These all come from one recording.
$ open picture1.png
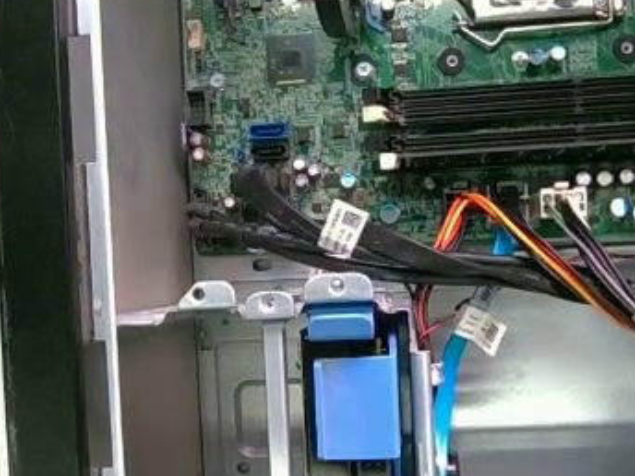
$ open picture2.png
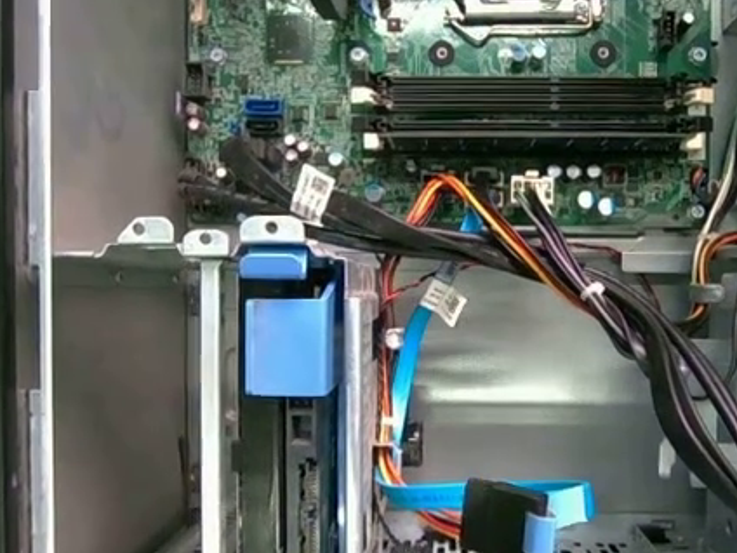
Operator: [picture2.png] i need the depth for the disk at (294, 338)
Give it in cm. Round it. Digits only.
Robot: 19
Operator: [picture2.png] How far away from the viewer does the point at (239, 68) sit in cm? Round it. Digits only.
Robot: 33
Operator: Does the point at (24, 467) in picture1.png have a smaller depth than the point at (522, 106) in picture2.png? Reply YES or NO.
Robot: YES
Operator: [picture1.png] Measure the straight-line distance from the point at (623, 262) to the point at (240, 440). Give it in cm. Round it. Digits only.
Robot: 19
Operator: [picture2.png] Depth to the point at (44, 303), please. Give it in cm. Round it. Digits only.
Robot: 18
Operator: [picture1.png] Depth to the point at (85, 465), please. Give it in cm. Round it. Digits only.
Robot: 18
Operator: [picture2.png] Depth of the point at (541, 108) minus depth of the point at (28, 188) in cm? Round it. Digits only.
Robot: 13
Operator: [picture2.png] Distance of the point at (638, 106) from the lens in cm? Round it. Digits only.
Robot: 31
